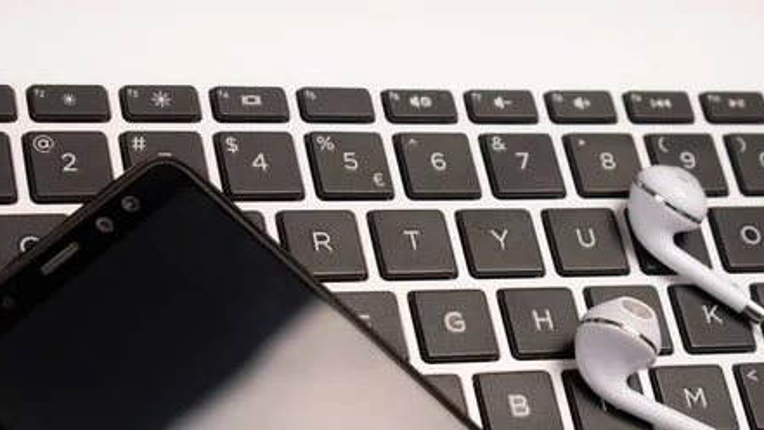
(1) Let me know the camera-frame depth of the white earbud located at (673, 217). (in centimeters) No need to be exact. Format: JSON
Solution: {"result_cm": 37}
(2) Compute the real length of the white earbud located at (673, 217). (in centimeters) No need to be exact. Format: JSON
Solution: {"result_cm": 4}
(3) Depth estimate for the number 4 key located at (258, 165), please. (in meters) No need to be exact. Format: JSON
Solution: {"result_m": 0.37}
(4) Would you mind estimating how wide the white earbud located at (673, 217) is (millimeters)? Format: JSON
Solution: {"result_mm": 14}
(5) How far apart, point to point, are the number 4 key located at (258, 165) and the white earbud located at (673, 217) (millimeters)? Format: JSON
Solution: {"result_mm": 85}
